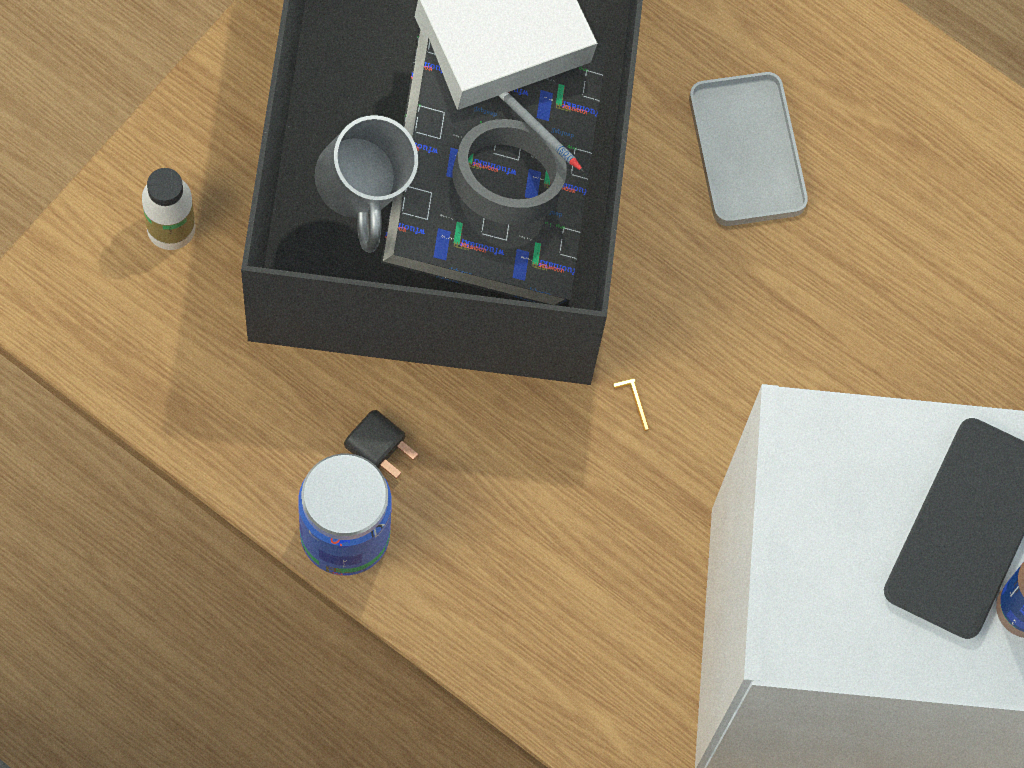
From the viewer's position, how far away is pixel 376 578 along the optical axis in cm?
251.3

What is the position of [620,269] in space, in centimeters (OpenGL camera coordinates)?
(9.6, 10.1, -261.6)

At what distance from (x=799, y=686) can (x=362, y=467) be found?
446mm

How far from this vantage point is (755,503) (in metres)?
2.209

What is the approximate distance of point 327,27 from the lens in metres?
2.675

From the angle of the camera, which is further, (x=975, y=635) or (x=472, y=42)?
(x=472, y=42)

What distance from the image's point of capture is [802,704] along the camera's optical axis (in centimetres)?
220.7

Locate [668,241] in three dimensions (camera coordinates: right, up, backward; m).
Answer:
(0.138, 0.126, -2.628)

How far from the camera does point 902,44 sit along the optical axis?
2703 millimetres

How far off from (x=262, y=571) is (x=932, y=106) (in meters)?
0.923

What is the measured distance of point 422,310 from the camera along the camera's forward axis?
2455mm

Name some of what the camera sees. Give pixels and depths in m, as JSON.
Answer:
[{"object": "pen", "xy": [540, 130], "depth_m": 2.498}, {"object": "tray", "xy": [748, 149], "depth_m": 2.657}]

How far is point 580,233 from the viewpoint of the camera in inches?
103.25

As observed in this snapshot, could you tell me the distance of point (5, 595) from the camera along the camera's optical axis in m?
3.143

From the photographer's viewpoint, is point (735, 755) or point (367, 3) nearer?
point (735, 755)

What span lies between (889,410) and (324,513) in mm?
476

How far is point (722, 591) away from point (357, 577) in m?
0.325

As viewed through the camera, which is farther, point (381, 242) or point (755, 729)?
point (381, 242)
